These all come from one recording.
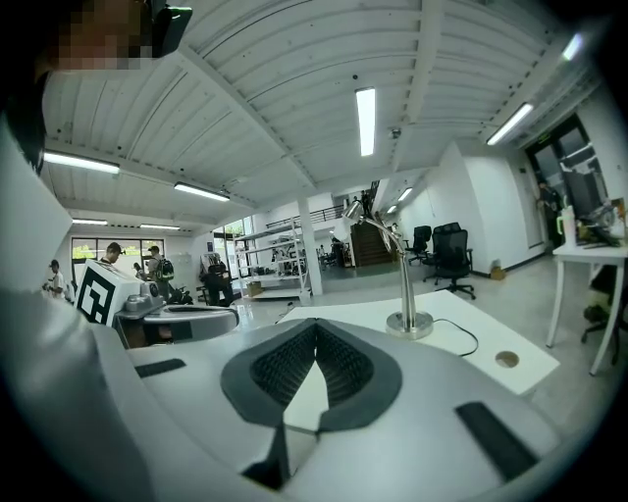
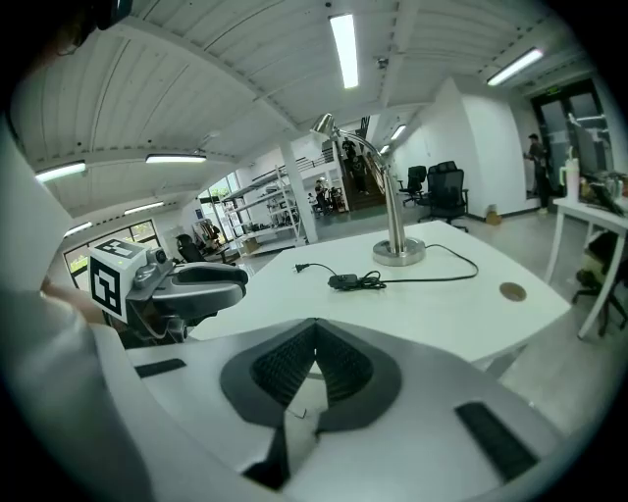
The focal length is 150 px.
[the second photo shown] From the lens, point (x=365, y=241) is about 0.60 m away.
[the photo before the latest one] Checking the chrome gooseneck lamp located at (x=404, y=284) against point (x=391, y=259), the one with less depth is the chrome gooseneck lamp located at (x=404, y=284).
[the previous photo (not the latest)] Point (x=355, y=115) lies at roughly 1.71 m from the camera.
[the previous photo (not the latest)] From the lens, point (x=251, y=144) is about 2.03 m away.
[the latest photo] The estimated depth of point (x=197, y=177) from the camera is 3.81 m.
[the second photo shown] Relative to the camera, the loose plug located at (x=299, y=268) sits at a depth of 0.49 m.
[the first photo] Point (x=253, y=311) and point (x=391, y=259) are 4.96 m apart.
